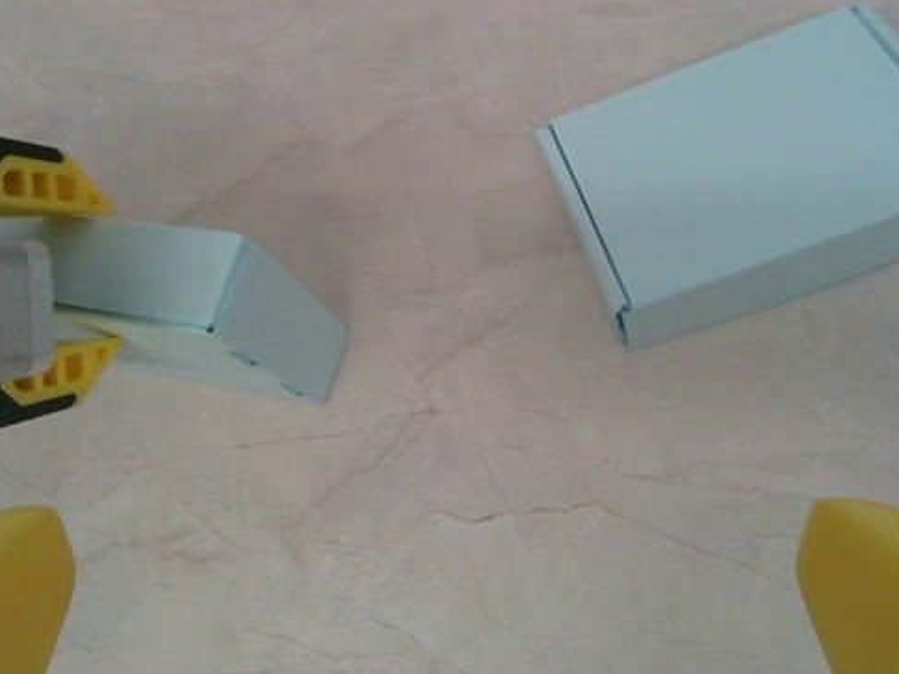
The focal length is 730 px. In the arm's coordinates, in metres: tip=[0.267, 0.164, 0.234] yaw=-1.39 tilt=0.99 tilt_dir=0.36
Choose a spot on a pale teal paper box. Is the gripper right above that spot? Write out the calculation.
Pale teal paper box: at (803, 160)
Where the gripper would land: (587, 627)
Error right in the image ≈ 0.111 m
Error up in the image ≈ 0.166 m
Image right, in the arm's axes = (cos(yaw), sin(yaw)) = (cos(-1.39), sin(-1.39)) = (0.180, -0.984)
Image up, in the arm's axes = (-sin(yaw), cos(yaw)) = (0.984, 0.180)
Move = error right × image right + error up × image up = 0.111 × (0.180, -0.984) + 0.166 × (0.984, 0.180) = (0.183, -0.079) m
New position = tip + move = (0.267, 0.164) + (0.183, -0.079) = (0.450, 0.085) m
Length of the move = √(0.183² + (-0.079)²) = 0.199 m
Lined up (within 0.02 m)? 0.199 ≥ 0.02, so no
